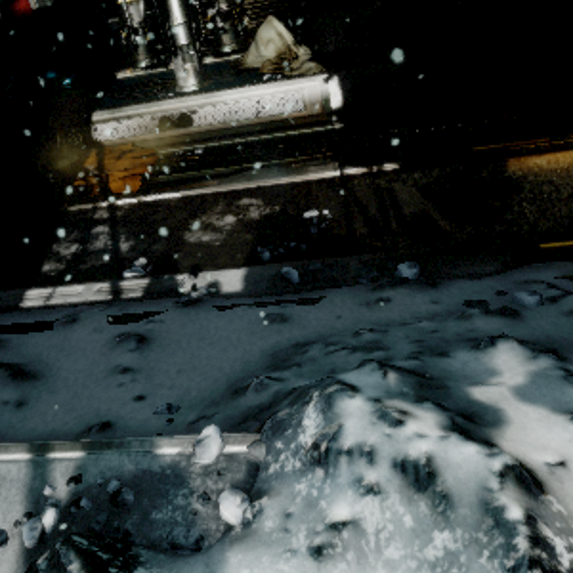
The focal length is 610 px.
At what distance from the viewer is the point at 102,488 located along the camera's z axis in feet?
7.07

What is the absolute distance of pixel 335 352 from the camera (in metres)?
2.93

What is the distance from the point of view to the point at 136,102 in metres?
7.12

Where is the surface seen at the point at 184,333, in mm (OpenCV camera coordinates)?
(-618, 265, 3596)

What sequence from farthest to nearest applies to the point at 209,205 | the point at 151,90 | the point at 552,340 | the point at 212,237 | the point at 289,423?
the point at 151,90, the point at 209,205, the point at 212,237, the point at 552,340, the point at 289,423

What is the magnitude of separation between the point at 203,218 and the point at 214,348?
1.87 metres

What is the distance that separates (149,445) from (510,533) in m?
1.24

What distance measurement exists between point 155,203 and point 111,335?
2091 mm

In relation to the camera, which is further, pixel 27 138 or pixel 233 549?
pixel 27 138

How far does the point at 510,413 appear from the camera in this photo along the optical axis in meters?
2.08

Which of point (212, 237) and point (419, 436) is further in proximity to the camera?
point (212, 237)

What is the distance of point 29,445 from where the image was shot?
237cm

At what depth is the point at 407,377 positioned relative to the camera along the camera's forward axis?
224 centimetres

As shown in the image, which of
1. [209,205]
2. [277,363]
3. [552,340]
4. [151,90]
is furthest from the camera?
[151,90]

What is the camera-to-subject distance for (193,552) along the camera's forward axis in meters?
1.91

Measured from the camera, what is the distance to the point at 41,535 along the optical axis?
1.98 metres

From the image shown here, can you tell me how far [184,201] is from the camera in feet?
17.7

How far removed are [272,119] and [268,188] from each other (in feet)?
5.62

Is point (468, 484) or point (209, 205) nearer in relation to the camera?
point (468, 484)

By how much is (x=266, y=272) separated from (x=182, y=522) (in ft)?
7.32

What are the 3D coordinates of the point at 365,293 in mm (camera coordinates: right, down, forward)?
(439, 22, 3669)

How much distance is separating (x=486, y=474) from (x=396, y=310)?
1.75m

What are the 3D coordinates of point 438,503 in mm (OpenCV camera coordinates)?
(381, 555, 1726)
